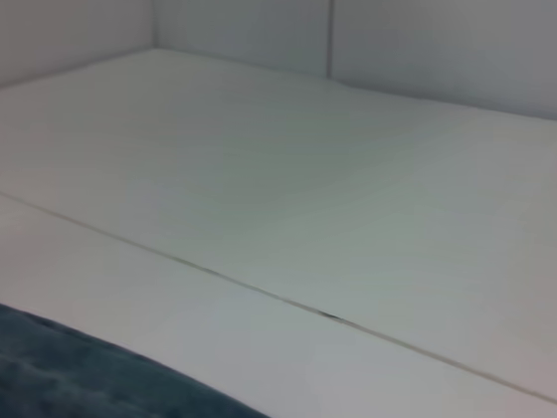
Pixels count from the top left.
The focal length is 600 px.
foreground pick, the surface at 246,74 vs the surface at 365,131: surface at 365,131
distance to the surface at 501,246 minus distance to the surface at 13,362 (centimetres): 14
more distant of the surface at 197,401 / the surface at 275,71: surface at 275,71
measured distance the surface at 134,367 to the surface at 246,74 (centimetres): 76
the surface at 134,367 distance to camera (centimetres): 38
distance the surface at 365,131 to the surface at 501,246 (centimetres): 31
